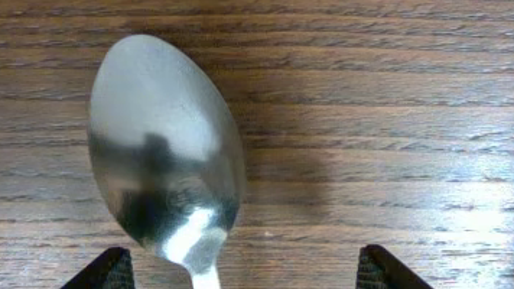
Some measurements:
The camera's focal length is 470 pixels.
which way to nudge the arm for the spoon at (165, 140), left or right Answer: left
Compute the up-down displacement of the spoon at (165, 140) from the gripper's pointing axis in the end effector's frame. Measure in centimeters. Round it. Just the number. Positive means down. Answer: -3
